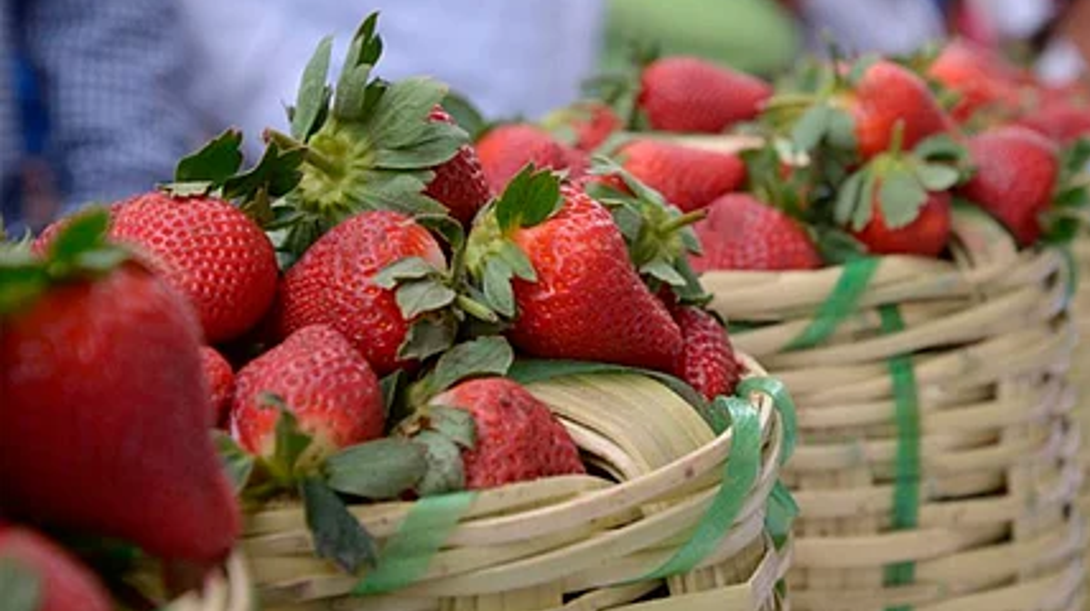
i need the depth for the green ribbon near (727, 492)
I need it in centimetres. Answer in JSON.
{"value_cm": 46.0}

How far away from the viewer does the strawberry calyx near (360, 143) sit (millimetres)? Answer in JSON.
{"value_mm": 495}

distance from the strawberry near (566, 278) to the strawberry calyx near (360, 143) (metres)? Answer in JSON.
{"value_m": 0.051}

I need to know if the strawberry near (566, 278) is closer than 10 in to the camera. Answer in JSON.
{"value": false}

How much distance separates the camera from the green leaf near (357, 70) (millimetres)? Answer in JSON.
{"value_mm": 491}

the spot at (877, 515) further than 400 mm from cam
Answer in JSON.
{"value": true}

